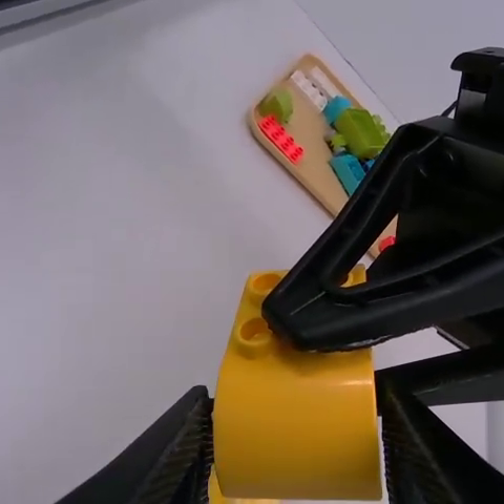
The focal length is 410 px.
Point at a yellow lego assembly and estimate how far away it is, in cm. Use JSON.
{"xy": [297, 447], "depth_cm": 7.6}
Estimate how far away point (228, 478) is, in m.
0.078
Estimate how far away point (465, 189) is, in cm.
10.8
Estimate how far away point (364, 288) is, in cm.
8.3
